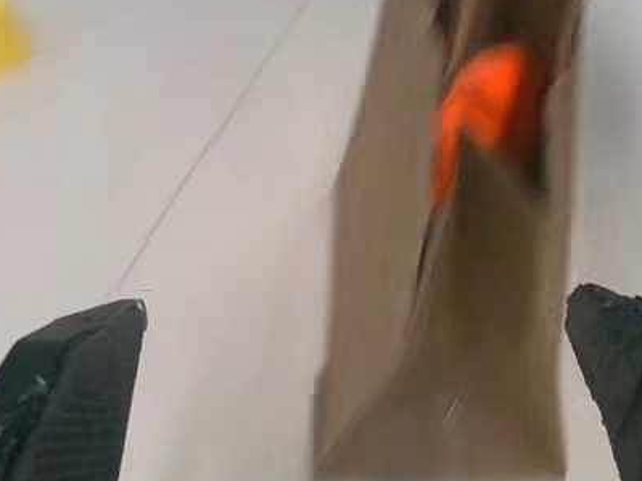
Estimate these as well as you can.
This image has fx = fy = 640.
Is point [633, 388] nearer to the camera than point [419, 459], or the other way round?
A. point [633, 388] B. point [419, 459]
A.
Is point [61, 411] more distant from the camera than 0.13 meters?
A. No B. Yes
A.
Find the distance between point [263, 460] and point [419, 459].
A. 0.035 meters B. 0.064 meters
B.
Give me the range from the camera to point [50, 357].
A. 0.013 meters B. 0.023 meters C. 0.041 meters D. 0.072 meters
D.
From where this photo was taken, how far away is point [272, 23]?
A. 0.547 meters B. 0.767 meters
A.
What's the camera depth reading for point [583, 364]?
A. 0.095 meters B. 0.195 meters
A.
